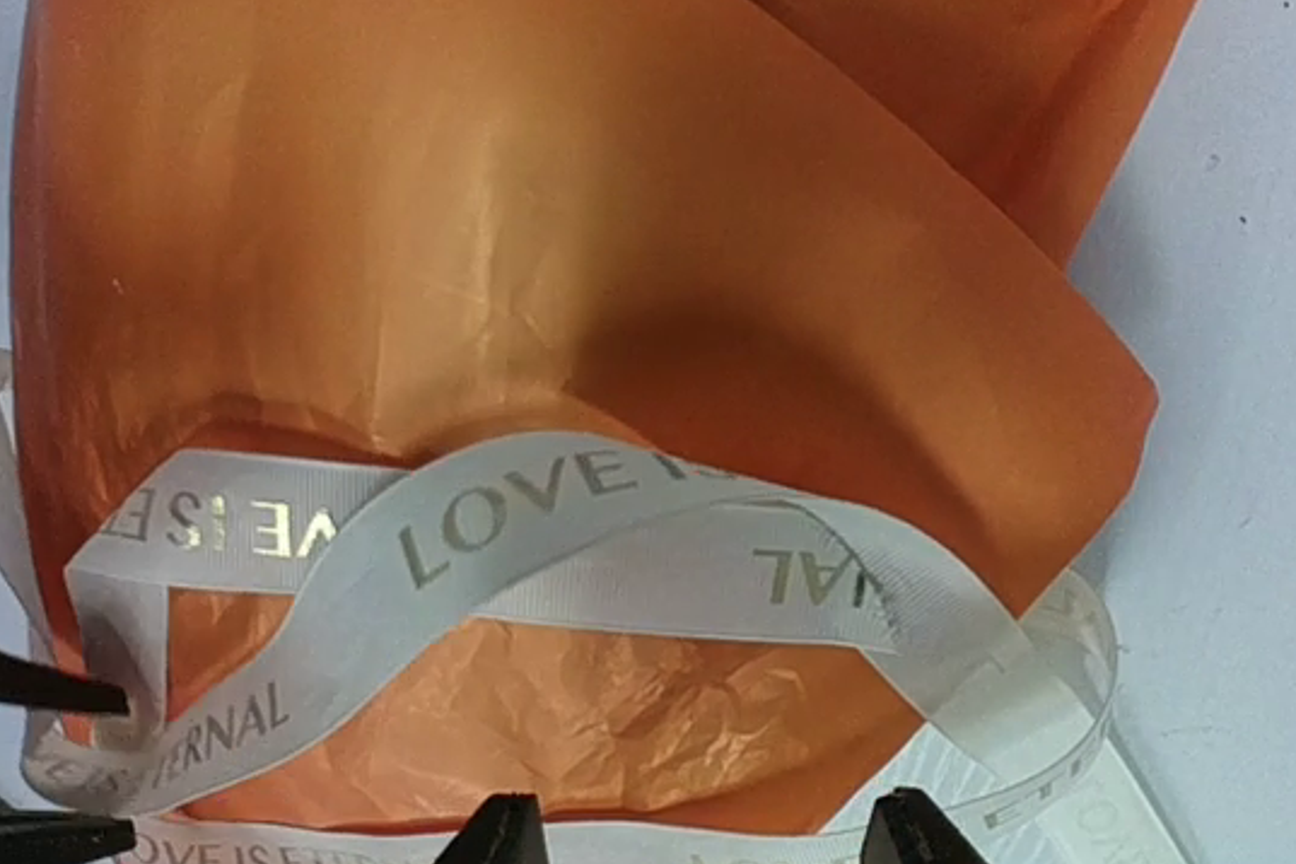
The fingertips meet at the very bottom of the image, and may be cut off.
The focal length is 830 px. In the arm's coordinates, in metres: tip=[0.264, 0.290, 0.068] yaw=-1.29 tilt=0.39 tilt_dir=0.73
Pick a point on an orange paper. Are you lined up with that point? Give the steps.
Orange paper: at (551, 148)
Spot straight below the gripper: (760, 686)
Gap right in the image ≈ -0.024 m
Gap up in the image ≈ 0.084 m
Image right, in the arm's axes = (cos(yaw), sin(yaw)) = (cos(-1.29), sin(-1.29)) = (0.277, -0.961)
Image up, in the arm's axes = (-sin(yaw), cos(yaw)) = (0.961, 0.277)
Move = gap right × image right + gap up × image up = -0.024 × (0.277, -0.961) + 0.084 × (0.961, 0.277) = (0.074, 0.046) m
Target = tip + move = (0.264, 0.290) + (0.074, 0.046) = (0.338, 0.336) m
Distance to move = √(0.074² + 0.046²) = 0.087 m
Lined up (within 0.02 m)? 0.087 ≥ 0.02, so no
